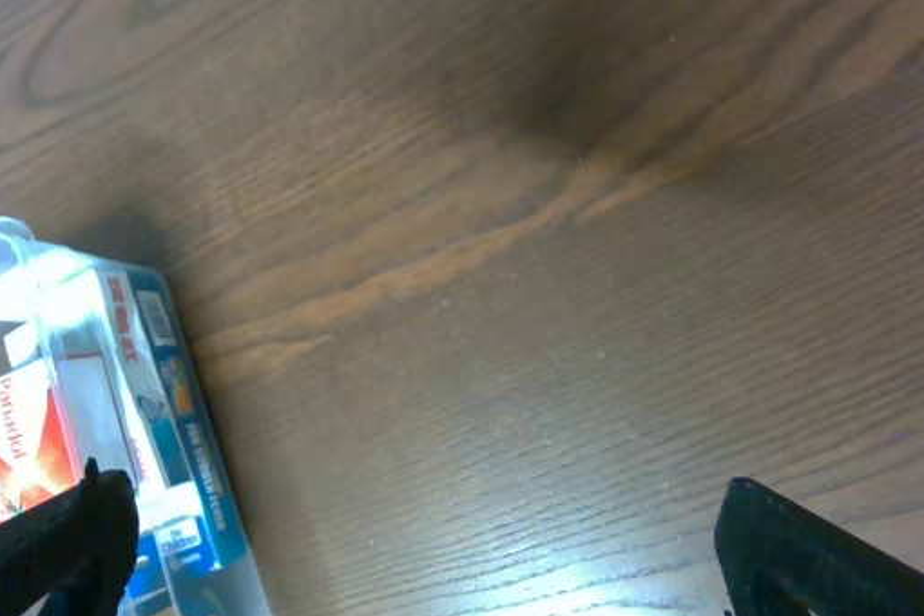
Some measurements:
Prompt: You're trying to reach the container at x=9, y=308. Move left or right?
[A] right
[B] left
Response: [B] left

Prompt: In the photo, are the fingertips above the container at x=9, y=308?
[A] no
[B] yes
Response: [A] no

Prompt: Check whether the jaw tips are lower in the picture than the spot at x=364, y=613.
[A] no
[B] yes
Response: [A] no

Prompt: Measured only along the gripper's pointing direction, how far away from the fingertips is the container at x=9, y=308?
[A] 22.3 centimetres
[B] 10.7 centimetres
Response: [A] 22.3 centimetres

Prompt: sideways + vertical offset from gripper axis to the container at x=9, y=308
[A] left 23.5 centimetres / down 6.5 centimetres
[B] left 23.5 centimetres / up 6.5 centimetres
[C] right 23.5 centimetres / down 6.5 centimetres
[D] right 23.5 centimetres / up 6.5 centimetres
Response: [A] left 23.5 centimetres / down 6.5 centimetres

